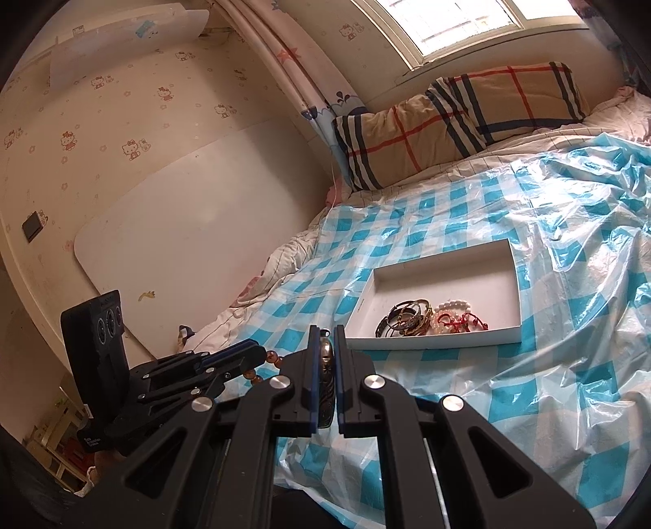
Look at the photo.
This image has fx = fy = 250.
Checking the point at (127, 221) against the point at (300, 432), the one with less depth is the point at (300, 432).
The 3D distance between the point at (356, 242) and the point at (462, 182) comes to 16.6 inches.
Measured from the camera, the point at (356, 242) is 31.4 inches away.
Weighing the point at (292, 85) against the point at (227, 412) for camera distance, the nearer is the point at (227, 412).
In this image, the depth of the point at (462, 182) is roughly 27.7 inches.
